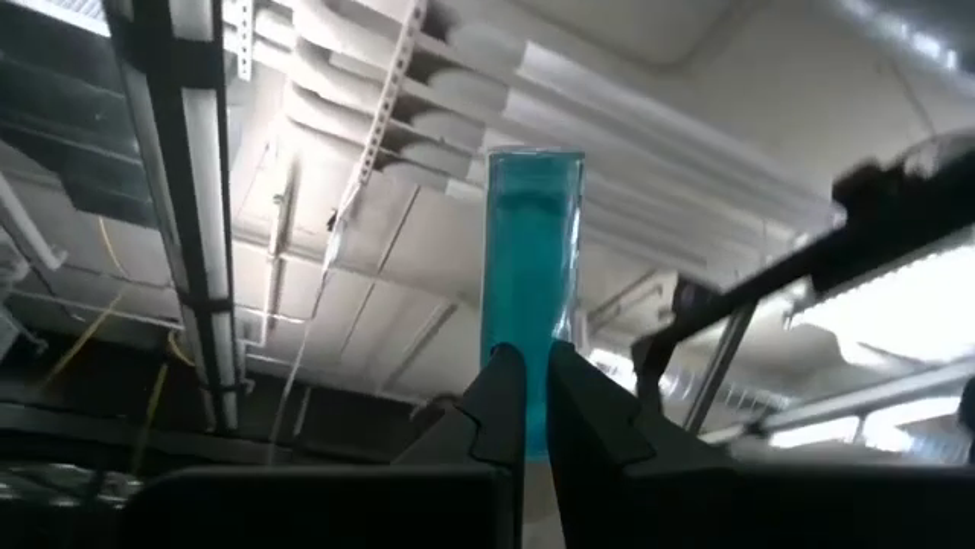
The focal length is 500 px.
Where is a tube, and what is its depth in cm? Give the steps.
Position in the image: (532, 261)
Endpoints: (482, 302), (570, 307)
Size in the image = √((570 - 482)² + (307 - 302)²) = 88 px
Real size ≈ 1.9 cm
Depth = focal length × real size / size in the image = 500 × 1.9 / 88 = 10.8 cm
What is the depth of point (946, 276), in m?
2.044
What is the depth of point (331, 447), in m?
4.885
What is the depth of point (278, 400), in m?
4.868
